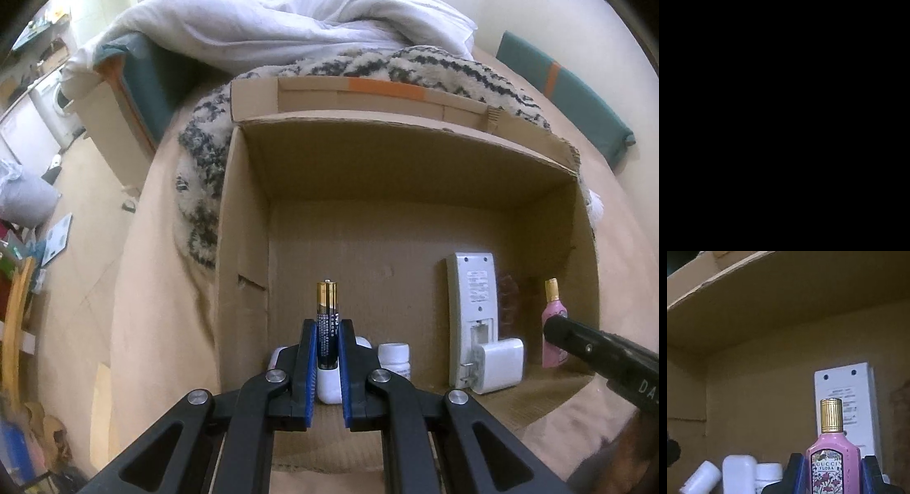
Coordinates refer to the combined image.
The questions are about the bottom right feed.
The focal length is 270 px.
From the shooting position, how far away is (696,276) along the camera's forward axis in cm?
34.6

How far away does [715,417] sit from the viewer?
30.7 cm

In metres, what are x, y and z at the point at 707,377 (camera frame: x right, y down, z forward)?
(-0.102, 0.004, 0.328)

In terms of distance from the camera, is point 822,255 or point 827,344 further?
point 827,344

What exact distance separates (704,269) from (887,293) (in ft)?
0.89

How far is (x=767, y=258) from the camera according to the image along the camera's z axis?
16.1 centimetres

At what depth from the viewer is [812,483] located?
11.2 centimetres

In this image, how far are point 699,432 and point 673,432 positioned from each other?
1.43 inches

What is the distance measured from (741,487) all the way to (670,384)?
135 mm

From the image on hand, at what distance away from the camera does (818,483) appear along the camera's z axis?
110 millimetres

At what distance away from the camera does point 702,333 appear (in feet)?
0.88

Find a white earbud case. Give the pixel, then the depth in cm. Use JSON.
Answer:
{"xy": [738, 479], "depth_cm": 24.4}

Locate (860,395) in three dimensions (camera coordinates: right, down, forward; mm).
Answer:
(52, 17, 193)

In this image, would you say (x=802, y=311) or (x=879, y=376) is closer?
(x=879, y=376)

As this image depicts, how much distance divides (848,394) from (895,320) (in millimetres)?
74

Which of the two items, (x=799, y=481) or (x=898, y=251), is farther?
(x=898, y=251)

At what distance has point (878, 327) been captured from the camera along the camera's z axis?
0.21 metres

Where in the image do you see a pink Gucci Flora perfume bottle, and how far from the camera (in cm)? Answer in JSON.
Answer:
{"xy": [834, 485], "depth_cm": 10.7}

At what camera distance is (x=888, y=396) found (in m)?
0.20
